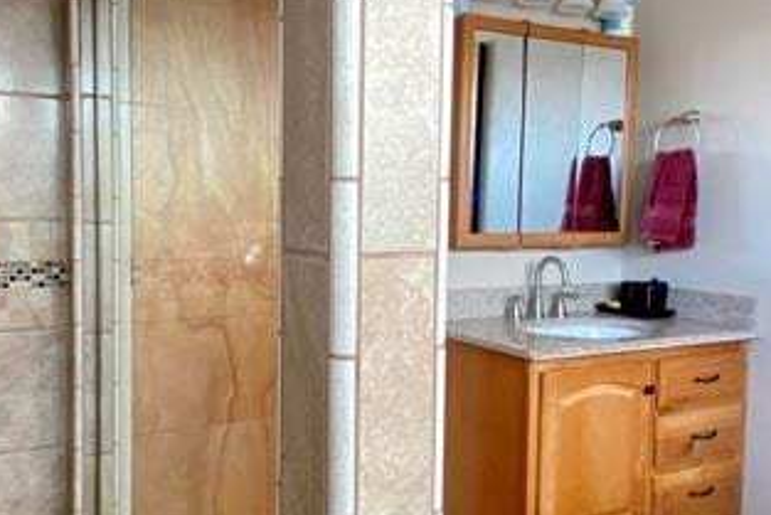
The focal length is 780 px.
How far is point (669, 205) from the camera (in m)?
2.60
